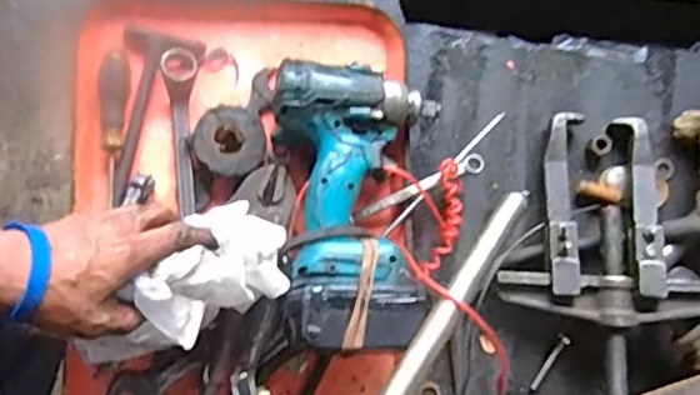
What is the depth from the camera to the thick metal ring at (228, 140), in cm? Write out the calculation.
Edges: (191, 141), (266, 142)
Actual size parallel to the image plane ≈ 6.7 cm
Apparent size = √((266 - 191)² + (142 - 141)²) = 75 px
Focal length ≈ 700 px
Distance from the camera = focal length × actual size / apparent size = 700 × 6.7 / 75 = 62.5 cm
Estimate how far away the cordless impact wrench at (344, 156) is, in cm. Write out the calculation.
Edges: (360, 65), (342, 350)
Actual size parallel to the image plane ≈ 23.8 cm
Apparent size = √((360 - 342)² + (350 - 65)²) = 286 px
Distance from the camera = focal length × actual size / apparent size = 700 × 23.8 / 286 = 58.3 cm
